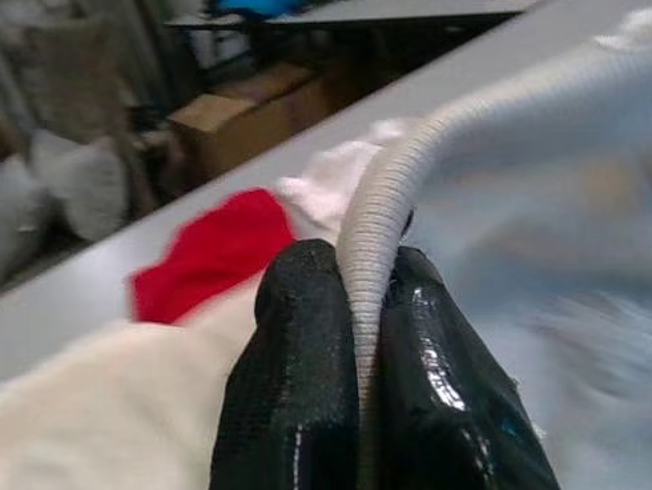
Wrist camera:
What depth would a depth sensor at the camera report for the point at <386, 244>? Round it. Tell me briefly.
=> The depth is 3 inches.
Guess how far the point at <584, 85> is from the lens. Round it. Tell me briefly.
=> Close to 4 inches.
Could you tell me how far apart the point at <386, 244> and the point at <124, 269> really are? Round it. Tell me briefly.
=> They're about 19 inches apart.
How far off is the point at <169, 250> from whoever took this picture? Round it. Tell me briefly.
=> About 19 inches.
